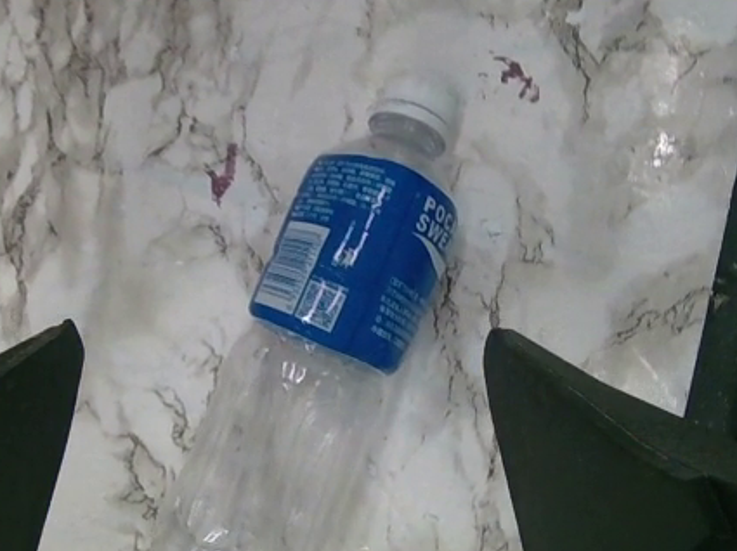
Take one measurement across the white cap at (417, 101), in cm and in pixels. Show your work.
Real size ≈ 3.3 cm
Edges: (383, 88), (460, 119)
Size in pixels = √((460 − 383)² + (119 − 88)²) = 83 px
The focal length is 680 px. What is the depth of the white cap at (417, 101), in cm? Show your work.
Distance = focal length × real size / size in pixels = 680 × 3.3 / 83 = 27.0 cm
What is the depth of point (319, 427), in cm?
29.4
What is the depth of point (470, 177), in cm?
28.7
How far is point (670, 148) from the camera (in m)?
0.27
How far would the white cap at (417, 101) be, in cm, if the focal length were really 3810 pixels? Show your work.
Distance = focal length × real size / size in pixels = 3810 × 3.3 / 83 = 151.5 cm
